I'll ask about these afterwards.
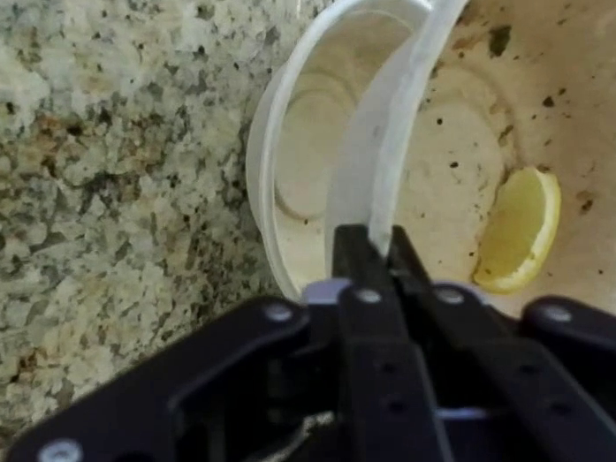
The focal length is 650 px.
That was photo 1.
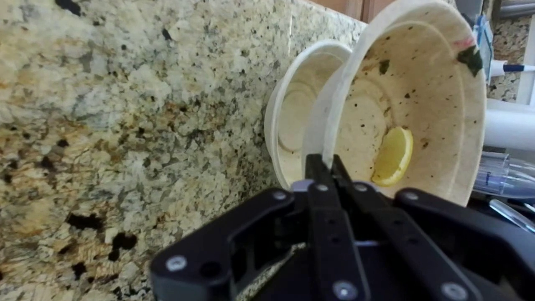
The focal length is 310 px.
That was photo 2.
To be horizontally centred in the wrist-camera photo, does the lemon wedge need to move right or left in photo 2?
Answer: left
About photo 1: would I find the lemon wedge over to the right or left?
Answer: right
